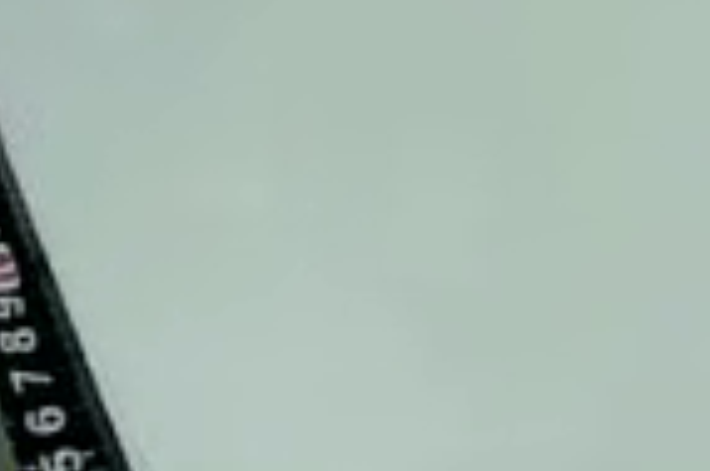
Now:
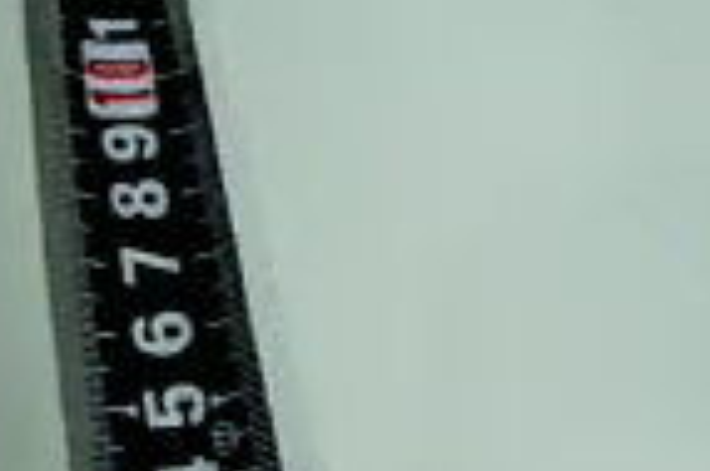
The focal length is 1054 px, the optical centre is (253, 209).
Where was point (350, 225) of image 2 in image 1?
[171, 329]
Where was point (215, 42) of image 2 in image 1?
[54, 245]
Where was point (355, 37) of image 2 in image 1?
[154, 211]
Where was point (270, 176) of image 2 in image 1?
[112, 305]
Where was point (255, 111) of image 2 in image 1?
[95, 266]
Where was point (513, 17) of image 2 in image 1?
[260, 183]
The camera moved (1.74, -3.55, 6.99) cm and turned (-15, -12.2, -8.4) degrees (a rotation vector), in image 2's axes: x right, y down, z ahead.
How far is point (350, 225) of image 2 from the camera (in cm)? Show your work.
Match in image 1: (171, 329)
Lens distortion: small
Without the rotation = (171, 329) rotated by (15, 12.2, 8.4) degrees = (401, 55)
Parallax in y = 55 - 225 = -170 px
Pixels from centre = 55 - 209 = -154 px
Depth = (focal length × move down - pixels from centre × move ahead) / parallax = (1054 × (-3.55) - (-154) × 6.99) / (-170) = (-3741.7 - (-1076.46)) / (-170) = -2665.24 / (-170) = 15.7 cm
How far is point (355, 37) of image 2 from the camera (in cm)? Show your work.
Match in image 1: (154, 211)
Lens distortion: small
Without the rotation = (154, 211) rotated by (15, 12.2, 8.4) degrees = (402, -70)
Parallax in y = -70 - 37 = -107 px
Pixels from centre = -70 - 209 = -279 px
Depth = (focal length × move down - pixels from centre × move ahead) / parallax = (1054 × (-3.55) - (-279) × 6.99) / (-107) = (-3741.7 - (-1950.21)) / (-107) = -1791.49 / (-107) = 16.7 cm
